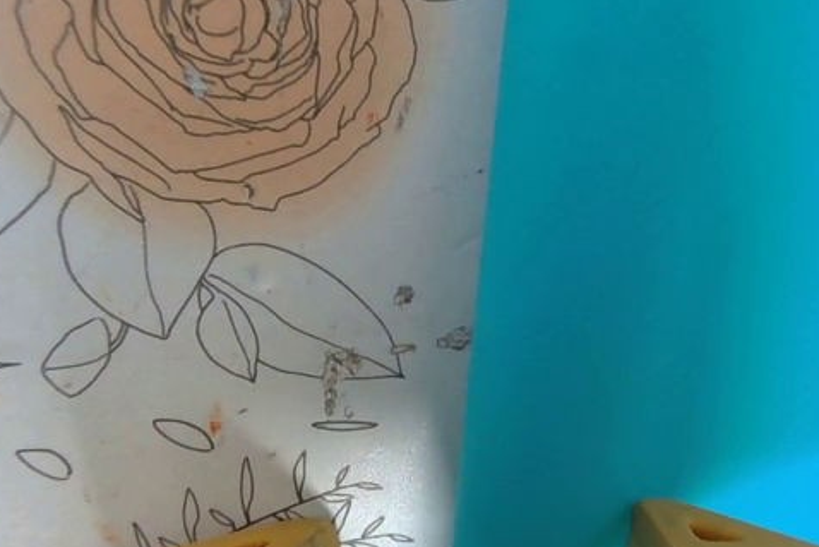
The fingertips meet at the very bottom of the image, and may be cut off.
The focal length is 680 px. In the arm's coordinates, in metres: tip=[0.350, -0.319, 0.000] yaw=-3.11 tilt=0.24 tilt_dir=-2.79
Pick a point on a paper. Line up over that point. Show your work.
Paper: pixel (206, 105)
Where the gripper would land: (474, 536)
Offset right in the picture ≈ -0.026 m
Offset up in the picture ≈ 0.060 m
Picture right, in the arm's axes = (cos(yaw), sin(yaw)) = (cos(-3.11), sin(-3.11)) = (-1.000, -0.032)
Picture up, in the arm's axes = (-sin(yaw), cos(yaw)) = (0.032, -1.000)
Move = offset right · picture right + offset up · picture up = -0.026 · (-1.000, -0.032) + 0.060 · (0.032, -1.000) = (0.028, -0.059) m
Goal = tip + move = (0.350, -0.319) + (0.028, -0.059) = (0.378, -0.378) m
Length of the move = √(0.028² + (-0.059)²) = 0.065 m
Lined up before the move (within 0.02 m)? 0.065 ≥ 0.02, so no
